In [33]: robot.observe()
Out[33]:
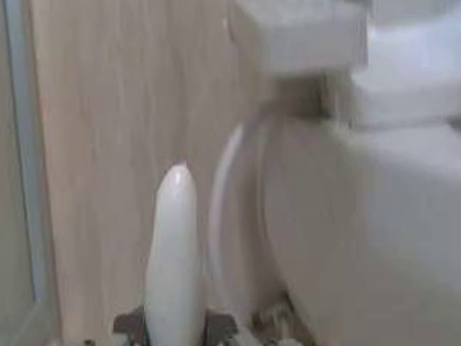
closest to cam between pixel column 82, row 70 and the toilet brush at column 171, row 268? the toilet brush at column 171, row 268
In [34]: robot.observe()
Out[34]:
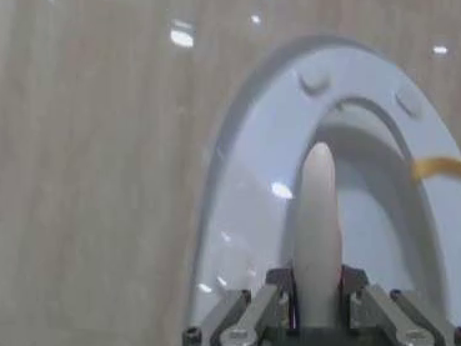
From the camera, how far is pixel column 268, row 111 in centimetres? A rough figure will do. ~48 centimeters
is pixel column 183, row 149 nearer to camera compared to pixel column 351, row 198 no
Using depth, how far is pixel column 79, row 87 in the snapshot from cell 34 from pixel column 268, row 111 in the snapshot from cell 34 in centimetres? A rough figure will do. ~42 centimeters
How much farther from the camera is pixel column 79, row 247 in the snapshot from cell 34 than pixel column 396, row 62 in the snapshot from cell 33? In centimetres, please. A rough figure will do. 26 centimeters
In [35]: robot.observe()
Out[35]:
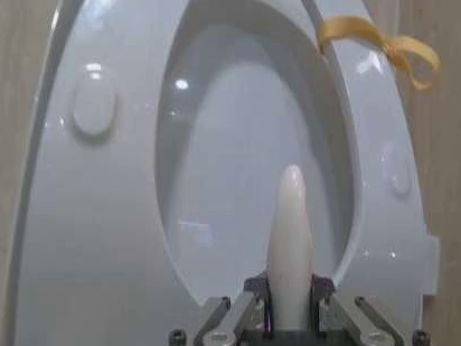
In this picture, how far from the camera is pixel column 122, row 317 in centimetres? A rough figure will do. ~29 centimeters
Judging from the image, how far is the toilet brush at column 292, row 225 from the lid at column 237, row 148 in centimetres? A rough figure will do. ~24 centimeters
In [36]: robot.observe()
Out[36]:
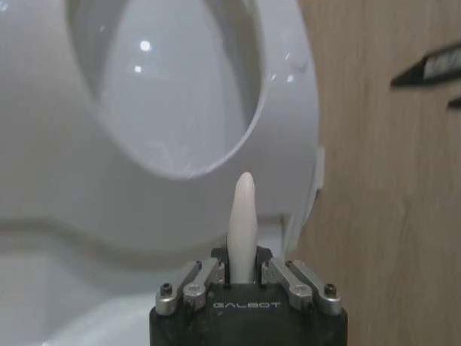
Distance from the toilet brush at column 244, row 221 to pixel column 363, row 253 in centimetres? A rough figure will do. ~50 centimeters
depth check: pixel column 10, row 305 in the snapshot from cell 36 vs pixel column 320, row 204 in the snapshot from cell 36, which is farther pixel column 320, row 204 in the snapshot from cell 36
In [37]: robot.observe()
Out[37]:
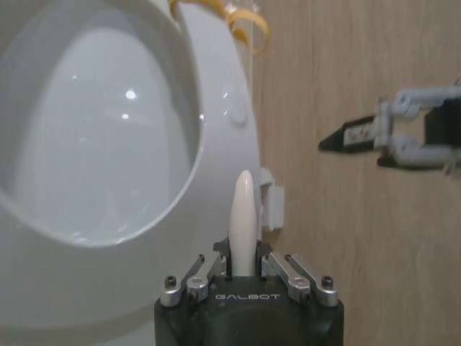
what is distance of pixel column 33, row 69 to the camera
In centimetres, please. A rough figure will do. ~26 centimeters
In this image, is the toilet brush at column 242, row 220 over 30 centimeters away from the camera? no
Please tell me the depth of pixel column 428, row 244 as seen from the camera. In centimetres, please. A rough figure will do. ~39 centimeters
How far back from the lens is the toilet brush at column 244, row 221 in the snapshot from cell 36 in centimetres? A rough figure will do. ~18 centimeters
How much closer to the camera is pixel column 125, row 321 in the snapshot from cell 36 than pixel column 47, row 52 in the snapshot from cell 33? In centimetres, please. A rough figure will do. 47 centimeters
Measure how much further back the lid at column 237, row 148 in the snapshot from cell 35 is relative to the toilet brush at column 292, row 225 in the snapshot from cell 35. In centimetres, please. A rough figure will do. ~24 centimeters
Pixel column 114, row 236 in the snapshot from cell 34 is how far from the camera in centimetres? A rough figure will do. ~72 centimeters
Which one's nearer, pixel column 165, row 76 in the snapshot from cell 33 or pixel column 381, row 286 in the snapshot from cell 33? pixel column 381, row 286 in the snapshot from cell 33
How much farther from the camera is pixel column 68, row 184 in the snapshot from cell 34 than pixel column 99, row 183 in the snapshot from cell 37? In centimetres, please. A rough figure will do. 45 centimeters
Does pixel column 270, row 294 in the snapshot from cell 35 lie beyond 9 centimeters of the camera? yes
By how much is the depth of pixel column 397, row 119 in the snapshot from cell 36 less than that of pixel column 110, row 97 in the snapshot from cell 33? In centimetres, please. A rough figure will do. 20 centimeters
